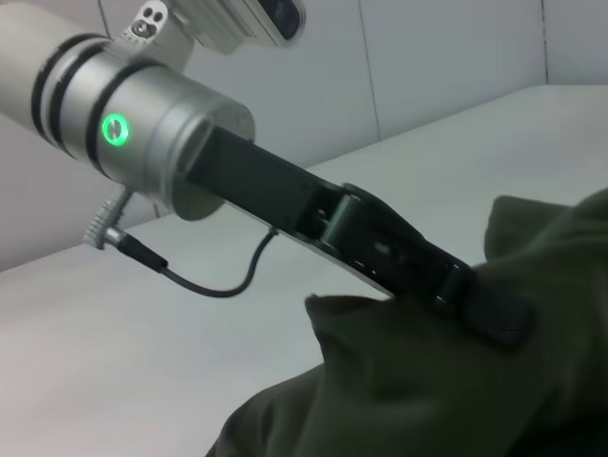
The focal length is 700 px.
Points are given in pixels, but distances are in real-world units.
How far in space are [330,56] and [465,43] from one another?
0.261 m

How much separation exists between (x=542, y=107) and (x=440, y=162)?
277 millimetres

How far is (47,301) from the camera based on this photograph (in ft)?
2.413

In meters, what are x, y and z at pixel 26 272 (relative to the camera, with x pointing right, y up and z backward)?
(-0.320, -0.050, -0.835)

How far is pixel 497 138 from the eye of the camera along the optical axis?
99.0cm

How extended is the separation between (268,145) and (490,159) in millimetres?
317

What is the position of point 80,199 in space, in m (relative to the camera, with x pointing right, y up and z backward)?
(-0.281, 0.036, -0.907)

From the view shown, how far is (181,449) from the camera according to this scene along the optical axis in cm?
44.1

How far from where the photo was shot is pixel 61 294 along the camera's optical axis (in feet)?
2.448

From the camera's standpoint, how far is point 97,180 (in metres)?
0.911

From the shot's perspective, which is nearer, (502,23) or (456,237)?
(456,237)

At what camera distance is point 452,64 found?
114.8 centimetres

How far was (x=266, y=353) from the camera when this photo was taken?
1.745ft

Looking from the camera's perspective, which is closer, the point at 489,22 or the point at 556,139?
the point at 556,139

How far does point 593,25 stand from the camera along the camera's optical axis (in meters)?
1.132

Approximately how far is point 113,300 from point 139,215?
0.271 meters
